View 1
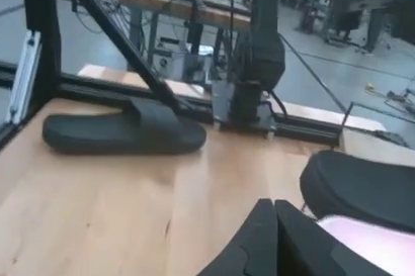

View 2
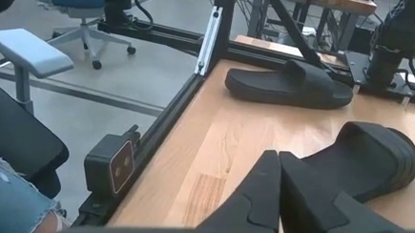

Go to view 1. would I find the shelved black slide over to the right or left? left
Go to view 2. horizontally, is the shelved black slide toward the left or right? right
